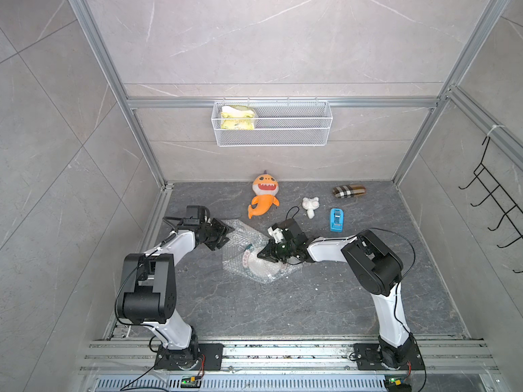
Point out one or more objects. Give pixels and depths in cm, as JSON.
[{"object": "orange shark plush toy", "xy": [265, 185], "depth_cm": 110.0}, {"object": "white wire mesh basket", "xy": [235, 124], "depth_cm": 88.2}, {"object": "small white figurine", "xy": [310, 205], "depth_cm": 109.3}, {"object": "blue toy car", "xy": [337, 218], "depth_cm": 104.1}, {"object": "yellow white cloth in basket", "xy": [234, 117], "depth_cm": 88.8}, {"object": "plaid brown pouch", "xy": [348, 190], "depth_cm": 114.2}]
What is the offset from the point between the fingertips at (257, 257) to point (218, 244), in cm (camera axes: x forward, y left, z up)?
-9.8, 13.4, 6.5
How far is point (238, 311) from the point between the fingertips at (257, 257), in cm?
20.7
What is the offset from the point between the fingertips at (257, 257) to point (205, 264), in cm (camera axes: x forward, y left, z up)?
-0.1, 20.5, -2.7
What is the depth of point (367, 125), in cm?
102.8
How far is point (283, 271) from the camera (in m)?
0.907
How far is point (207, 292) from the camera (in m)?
0.883
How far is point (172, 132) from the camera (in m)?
1.054
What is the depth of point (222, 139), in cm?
98.0
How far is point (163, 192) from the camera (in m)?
1.227
